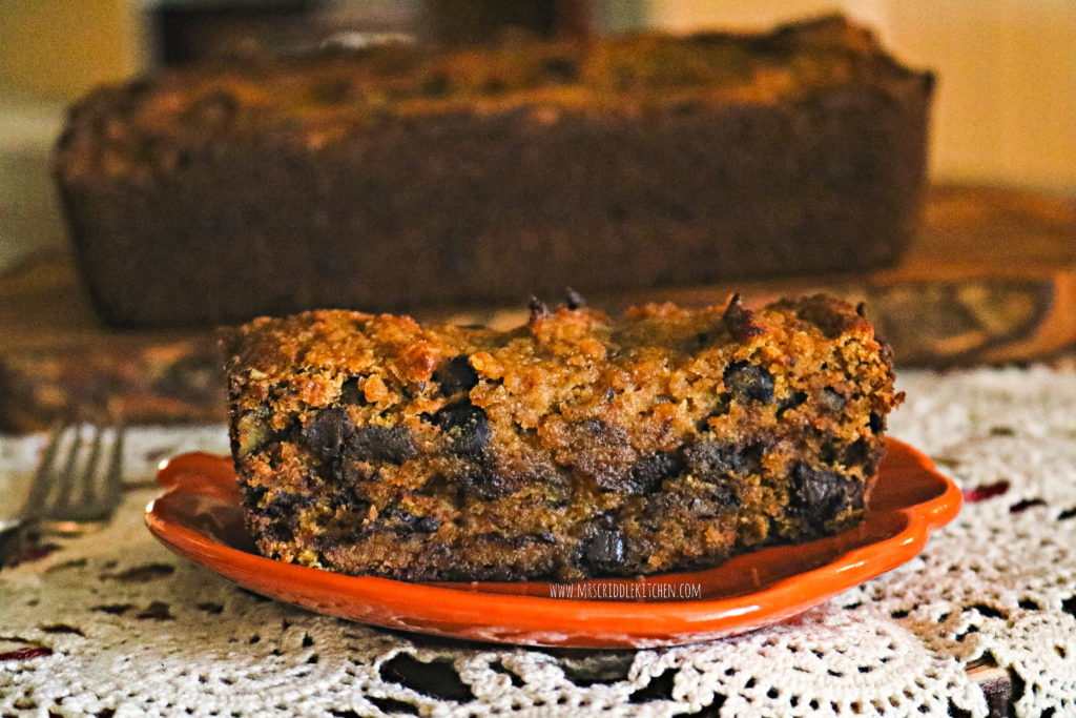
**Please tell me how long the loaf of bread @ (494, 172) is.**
My estimate is 23.2cm.

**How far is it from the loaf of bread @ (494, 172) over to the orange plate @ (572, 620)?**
It comes to 19.5cm.

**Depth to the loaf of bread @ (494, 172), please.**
Looks like 42.1cm.

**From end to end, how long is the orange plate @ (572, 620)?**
Around 12.8cm long.

